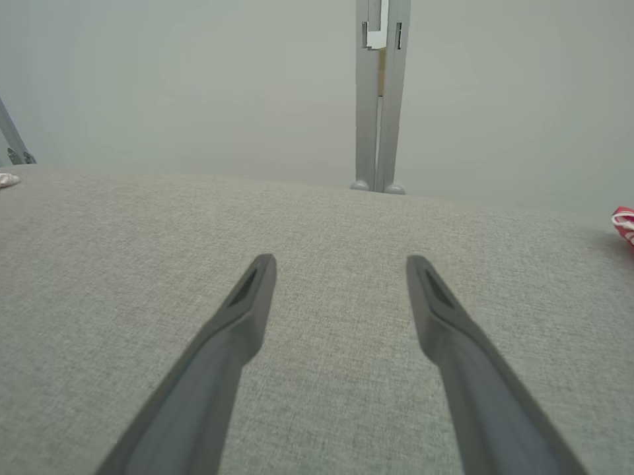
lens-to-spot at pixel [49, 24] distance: 661 millimeters
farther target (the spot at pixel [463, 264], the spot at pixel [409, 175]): the spot at pixel [409, 175]
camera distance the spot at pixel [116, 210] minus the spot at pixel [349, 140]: -292 millimeters
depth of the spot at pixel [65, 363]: 169 millimeters
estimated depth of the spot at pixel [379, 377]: 153 millimeters
